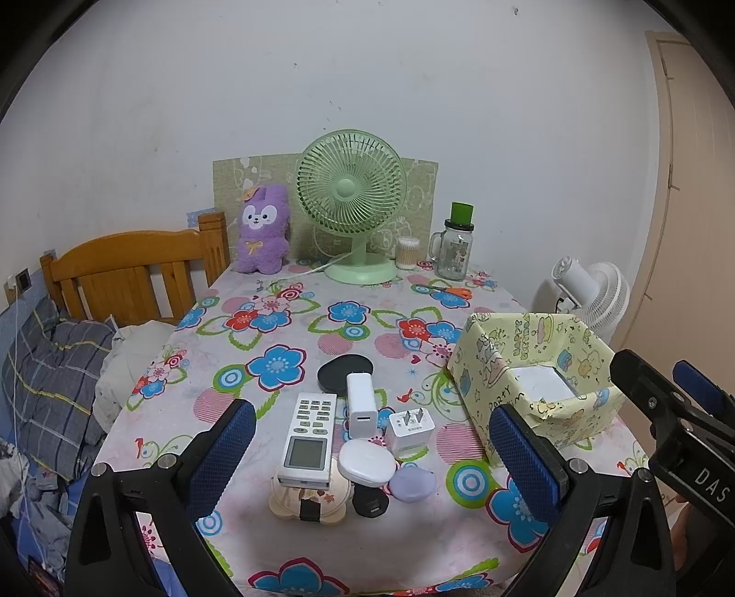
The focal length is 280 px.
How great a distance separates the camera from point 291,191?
2.147ft

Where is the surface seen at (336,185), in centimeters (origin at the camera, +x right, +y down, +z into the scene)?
(-6.2, -24.7, 46.9)

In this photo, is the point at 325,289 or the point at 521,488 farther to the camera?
the point at 325,289

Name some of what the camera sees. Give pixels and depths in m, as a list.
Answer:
- white oval case [366,462]: 0.234 m
- lilac case [412,486]: 0.230 m
- white remote [309,436]: 0.248 m
- white plug adapter [411,432]: 0.243 m
- purple plush [264,230]: 0.603 m
- cotton-swab jar [408,253]: 0.698 m

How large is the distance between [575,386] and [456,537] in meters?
0.28

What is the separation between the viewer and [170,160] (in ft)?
1.77

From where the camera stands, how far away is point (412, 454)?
10.53 inches

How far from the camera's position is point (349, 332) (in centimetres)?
45.2

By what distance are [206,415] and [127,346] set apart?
373 mm

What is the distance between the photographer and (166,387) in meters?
0.31

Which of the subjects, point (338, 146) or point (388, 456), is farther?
point (338, 146)

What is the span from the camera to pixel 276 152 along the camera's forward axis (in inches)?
23.40

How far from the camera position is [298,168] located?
477 millimetres

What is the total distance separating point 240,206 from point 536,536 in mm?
859

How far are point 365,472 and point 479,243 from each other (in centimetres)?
73.9

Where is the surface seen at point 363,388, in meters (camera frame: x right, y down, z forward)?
(-0.008, 0.070, 0.287)

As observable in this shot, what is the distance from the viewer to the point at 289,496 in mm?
209

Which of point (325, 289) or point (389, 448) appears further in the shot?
point (325, 289)
